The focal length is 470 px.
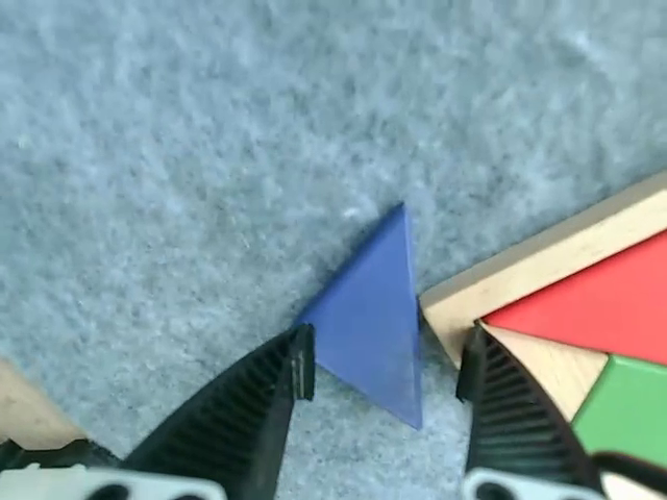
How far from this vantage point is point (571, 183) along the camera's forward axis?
0.11 m

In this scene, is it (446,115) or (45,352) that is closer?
(446,115)

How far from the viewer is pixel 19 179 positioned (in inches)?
4.45

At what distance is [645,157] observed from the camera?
10.7 cm

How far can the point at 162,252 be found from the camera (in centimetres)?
12.0

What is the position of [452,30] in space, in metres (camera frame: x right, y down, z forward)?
(0.022, -0.045, 0.098)

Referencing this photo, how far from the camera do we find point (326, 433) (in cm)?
14.4

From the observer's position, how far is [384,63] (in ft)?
0.33

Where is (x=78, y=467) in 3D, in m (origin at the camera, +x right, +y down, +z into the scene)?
(-0.084, 0.068, 0.147)

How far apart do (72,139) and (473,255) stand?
9.9 cm

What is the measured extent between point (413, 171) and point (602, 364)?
0.07m

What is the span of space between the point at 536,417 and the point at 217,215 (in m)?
0.08

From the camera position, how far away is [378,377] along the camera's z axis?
12.6 cm

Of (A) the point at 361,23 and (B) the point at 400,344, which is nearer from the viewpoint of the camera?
(A) the point at 361,23

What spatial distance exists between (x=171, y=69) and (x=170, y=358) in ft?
0.25

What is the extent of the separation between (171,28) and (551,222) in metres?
0.10

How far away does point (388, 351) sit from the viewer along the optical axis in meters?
0.12

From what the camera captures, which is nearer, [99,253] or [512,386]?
[512,386]

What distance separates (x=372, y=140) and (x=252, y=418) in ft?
0.21

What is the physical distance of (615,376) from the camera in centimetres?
12.2

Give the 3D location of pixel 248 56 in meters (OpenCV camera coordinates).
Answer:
(-0.021, -0.041, 0.101)
